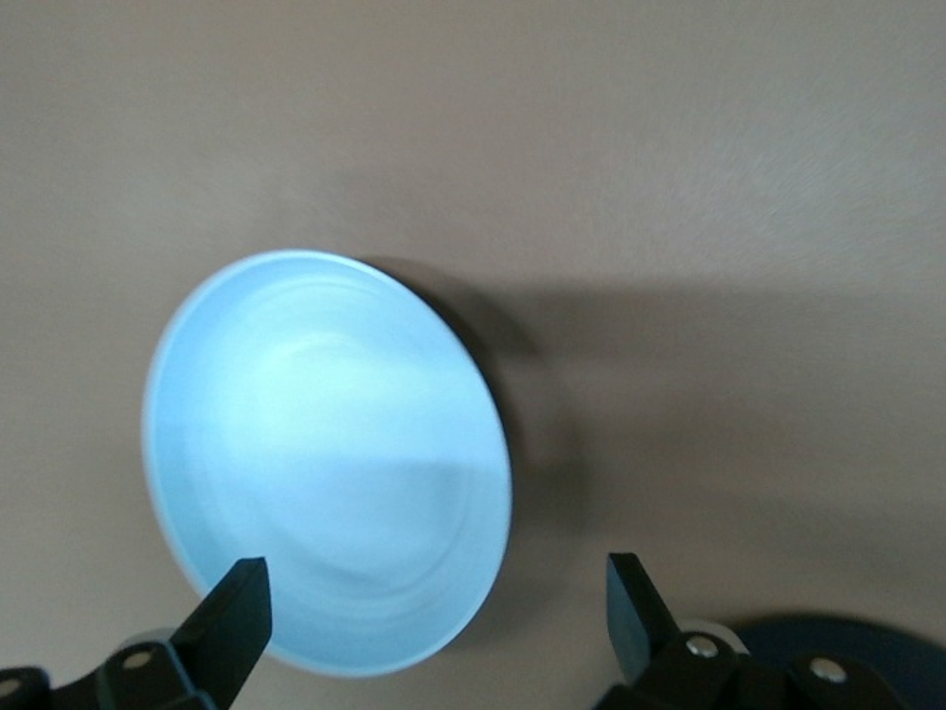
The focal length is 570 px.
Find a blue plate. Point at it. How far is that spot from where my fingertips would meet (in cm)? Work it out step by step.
Where the fingertips would meet: at (439, 565), depth ≈ 16.4 cm
Blue plate: at (327, 459), depth ≈ 29.0 cm
Forward = object depth - fingertip depth = 29.0 - 16.4 = 12.6 cm
Right of the fingertips ≈ -6.5 cm
Down from the fingertips ≈ -0.8 cm
Total distance = √(forward² + right² + down²) = √(12.6² + (-6.5)² + (-0.8)²) = 14.2 cm
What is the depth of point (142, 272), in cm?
31.5
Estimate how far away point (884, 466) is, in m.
0.21
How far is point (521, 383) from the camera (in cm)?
25.1
